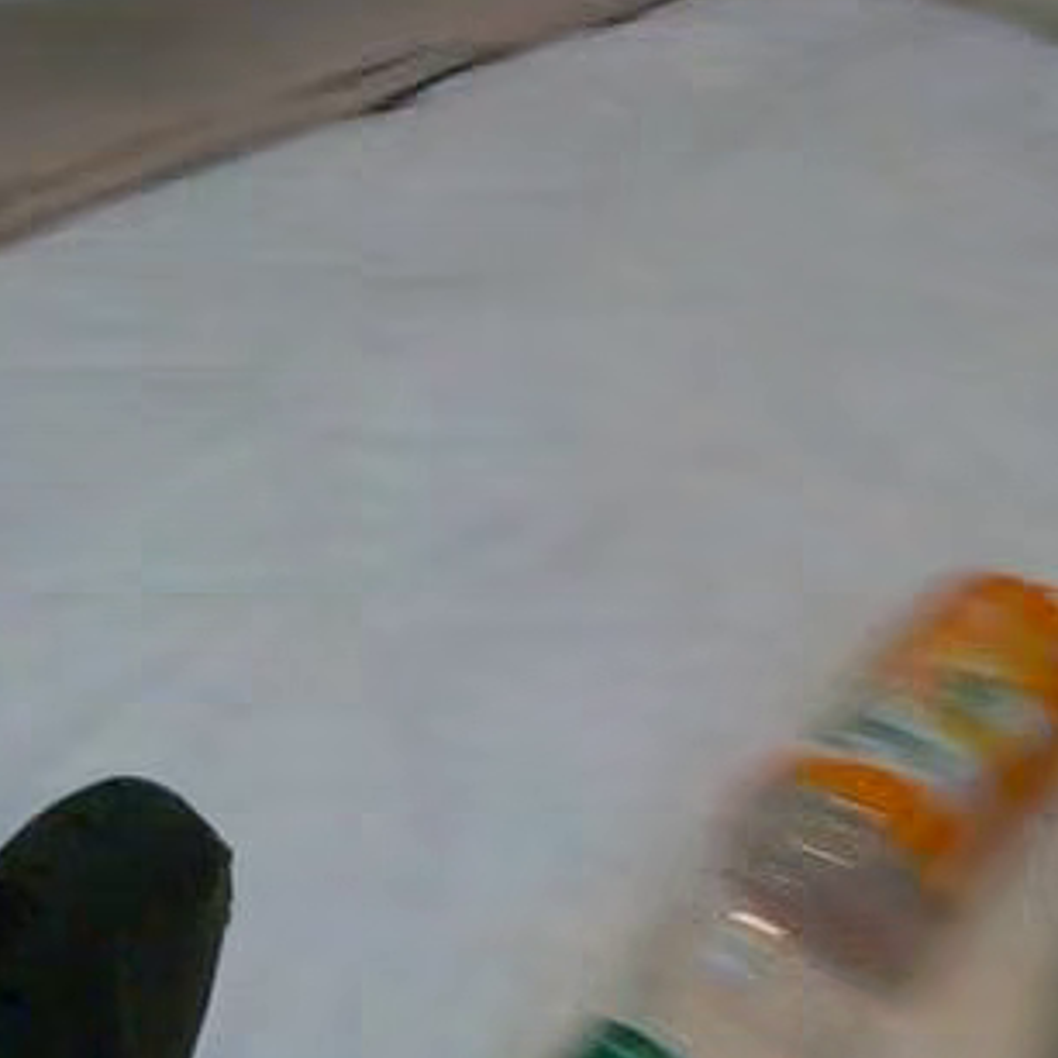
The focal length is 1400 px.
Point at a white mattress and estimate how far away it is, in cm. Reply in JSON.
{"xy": [418, 484], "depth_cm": 43.2}
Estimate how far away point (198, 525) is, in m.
0.404
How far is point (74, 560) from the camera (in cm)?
38.5
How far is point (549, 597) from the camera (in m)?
0.398
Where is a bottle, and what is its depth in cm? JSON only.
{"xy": [863, 835], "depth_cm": 30.7}
